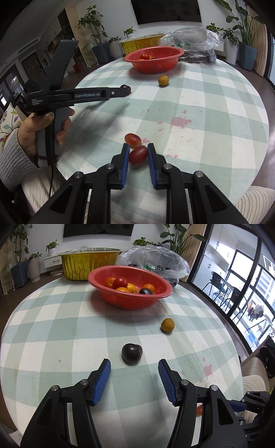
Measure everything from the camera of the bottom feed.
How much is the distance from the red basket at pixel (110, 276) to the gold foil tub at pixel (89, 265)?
0.08m

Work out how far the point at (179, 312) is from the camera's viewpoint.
0.26m

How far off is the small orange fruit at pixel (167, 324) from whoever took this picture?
0.19m

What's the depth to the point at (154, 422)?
0.10m

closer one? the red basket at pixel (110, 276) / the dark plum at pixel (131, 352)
the dark plum

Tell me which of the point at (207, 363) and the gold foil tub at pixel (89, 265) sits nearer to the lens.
the point at (207, 363)

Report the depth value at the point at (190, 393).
0.06m

